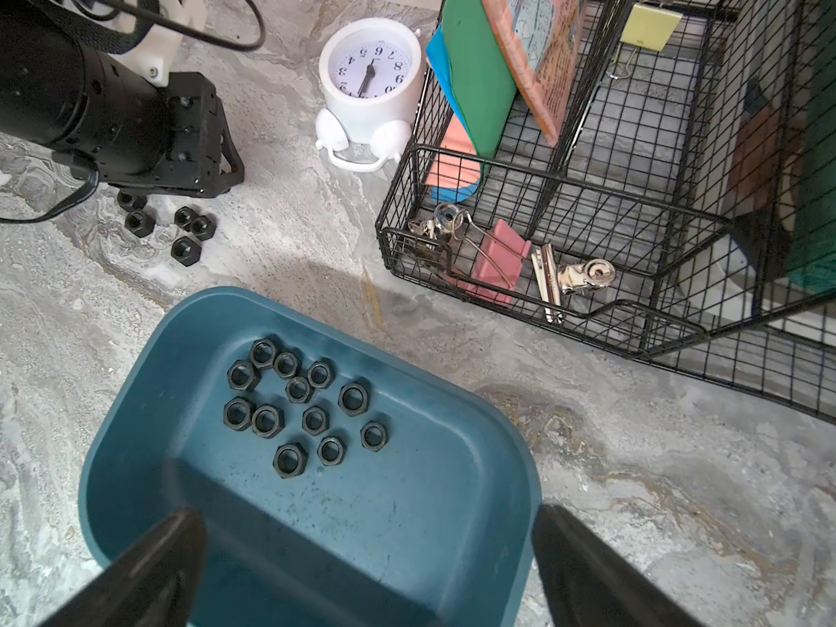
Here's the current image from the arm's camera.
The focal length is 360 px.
### to reach the small white dial at <369, 70> the gripper should move how much each direction in its frame
I need it in millimetres. Leave out the unit. Use signs: + is right and down and forward.
(-6, -127, +305)

### Tell the distance of the fingers tips to the nut at <290, 456>. I need it in millimetres. Leave out the unit.
179

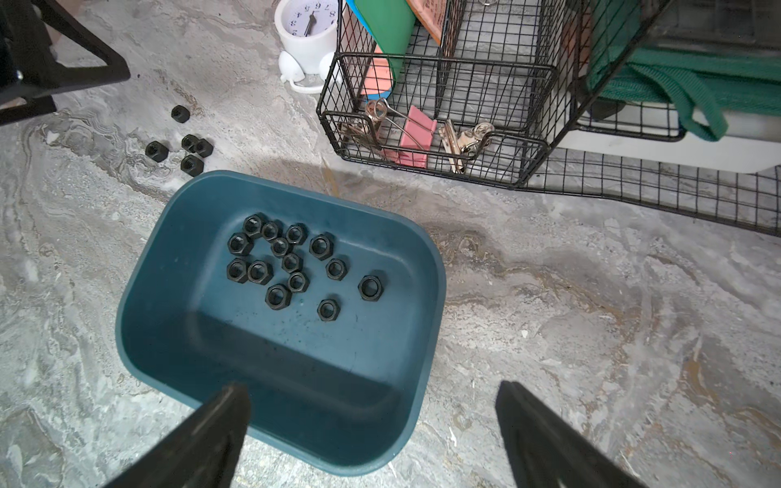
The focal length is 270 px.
### to reach the green bag at <641, 82> the gripper should move how much each direction in its frame
I need it in millimetres. Leave out the unit. Count right and down and forward as positive.
(+163, -94, +131)

### Tell the distance of the fingers tips to the white clock. I need it in millimetres. Leave out the unit.
380

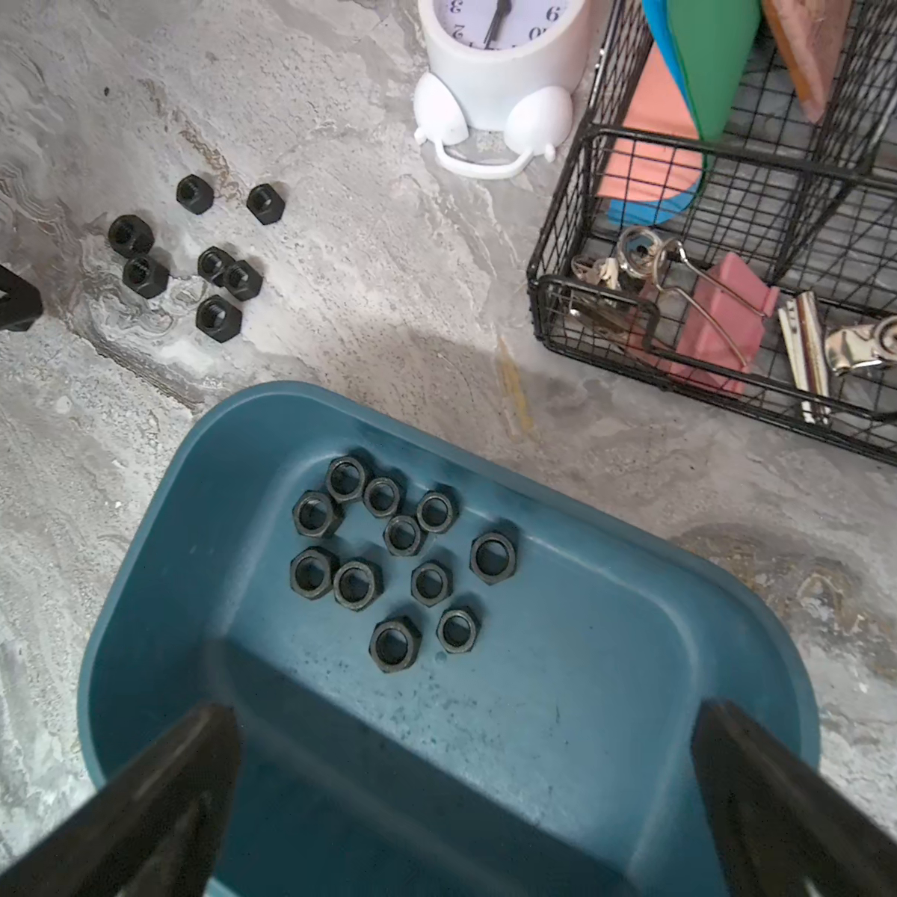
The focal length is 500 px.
### to reach the white clock the gripper should move how much each direction in its frame
I need it in millimetres. Leave out the unit. Use signs: + is right and down and forward.
(+12, -127, +233)

### Tell the distance of the fingers tips to the nut at <396, 637>. I need it in millimetres. Leave out the unit.
147

